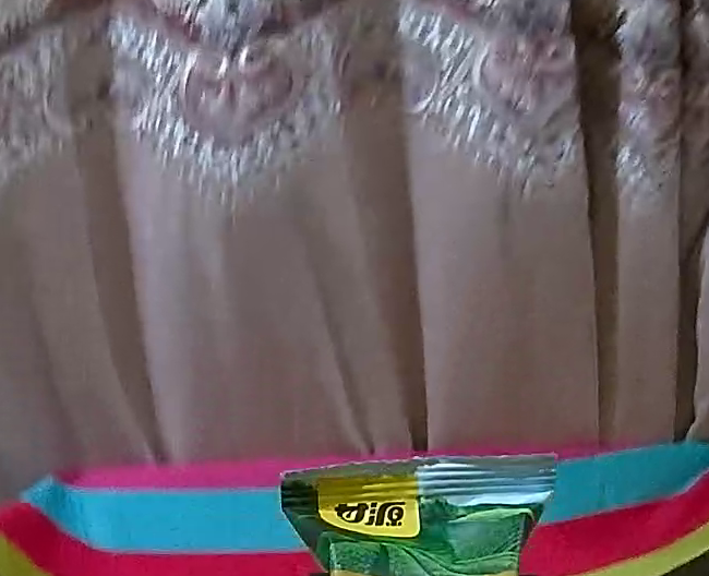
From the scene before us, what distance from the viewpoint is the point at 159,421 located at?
68.2 cm

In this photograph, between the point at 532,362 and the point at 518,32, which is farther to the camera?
the point at 532,362

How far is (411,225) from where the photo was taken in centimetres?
66.2

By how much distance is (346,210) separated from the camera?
626mm

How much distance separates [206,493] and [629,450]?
464 mm

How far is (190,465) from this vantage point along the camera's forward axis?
2.213 ft

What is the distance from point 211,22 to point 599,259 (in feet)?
1.43

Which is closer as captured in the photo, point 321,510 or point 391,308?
point 321,510

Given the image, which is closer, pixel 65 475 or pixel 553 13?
pixel 553 13

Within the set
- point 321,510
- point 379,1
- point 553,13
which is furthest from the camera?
point 379,1

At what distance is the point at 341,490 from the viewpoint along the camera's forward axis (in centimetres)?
12.1

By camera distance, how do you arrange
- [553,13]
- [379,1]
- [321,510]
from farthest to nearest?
[379,1], [553,13], [321,510]

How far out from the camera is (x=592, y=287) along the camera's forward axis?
644mm

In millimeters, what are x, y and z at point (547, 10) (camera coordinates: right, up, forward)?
(168, 263, 569)

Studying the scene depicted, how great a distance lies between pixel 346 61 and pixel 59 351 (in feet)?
1.29

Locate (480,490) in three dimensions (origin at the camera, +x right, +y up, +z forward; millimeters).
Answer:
(23, -37, 119)

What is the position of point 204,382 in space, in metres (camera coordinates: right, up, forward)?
(-0.151, -0.091, 0.659)

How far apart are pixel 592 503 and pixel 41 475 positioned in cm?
59.6

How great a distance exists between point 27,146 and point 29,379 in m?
0.23

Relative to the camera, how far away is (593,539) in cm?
65.1

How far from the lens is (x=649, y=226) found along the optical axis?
0.63 meters

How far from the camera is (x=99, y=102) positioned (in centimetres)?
63.1

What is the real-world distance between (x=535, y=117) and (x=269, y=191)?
9.79 inches
